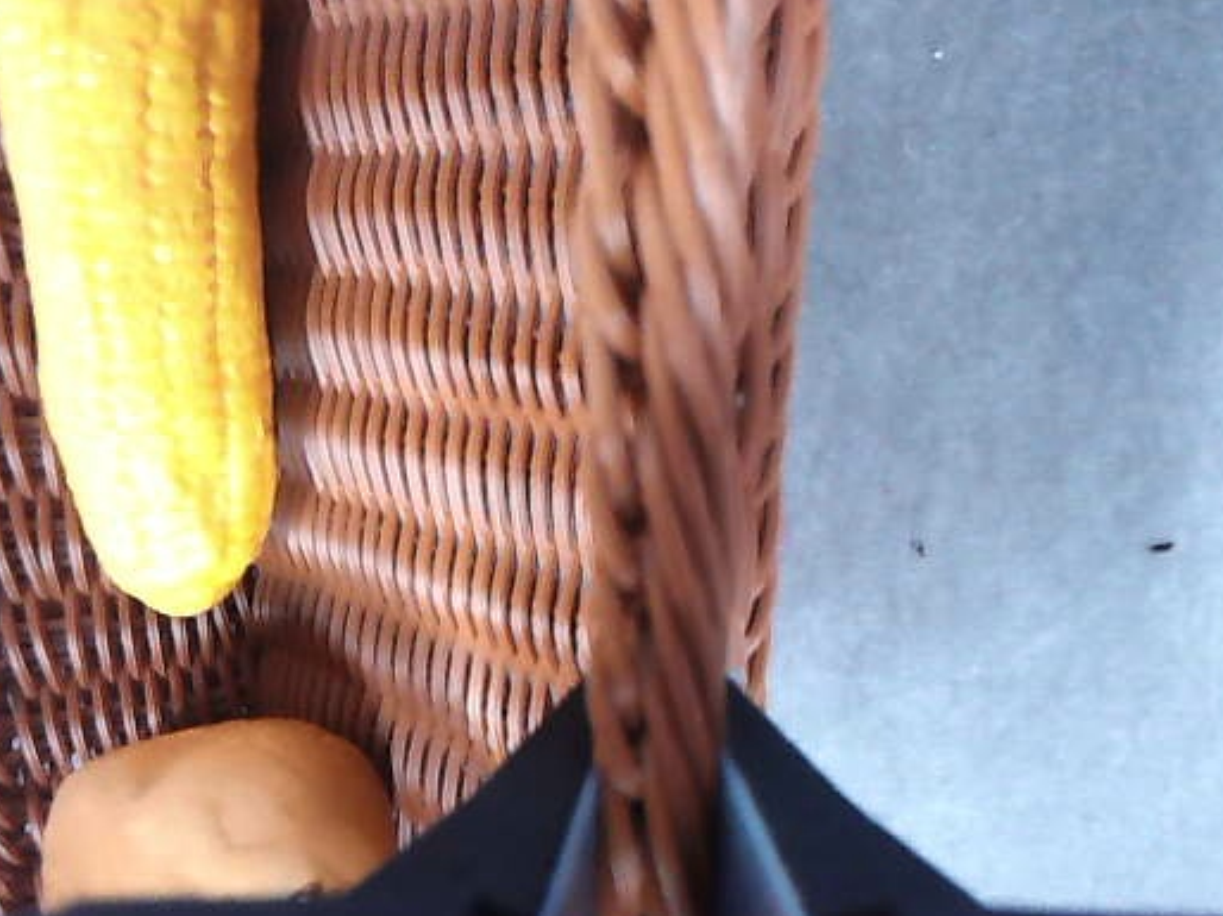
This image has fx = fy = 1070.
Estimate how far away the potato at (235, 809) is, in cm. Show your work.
Actual span ≈ 6.6 cm
Edge pixels: (48, 821), (385, 801)
Apparent span = sqrt((385 - 48)^2 + (821 - 801)^2) = 338 px
Depth = focal length * actual span / apparent span = 1070 * 6.6 / 338 = 20.9 cm
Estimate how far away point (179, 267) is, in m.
0.188
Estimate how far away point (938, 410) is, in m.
0.249
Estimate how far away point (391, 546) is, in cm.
19.9
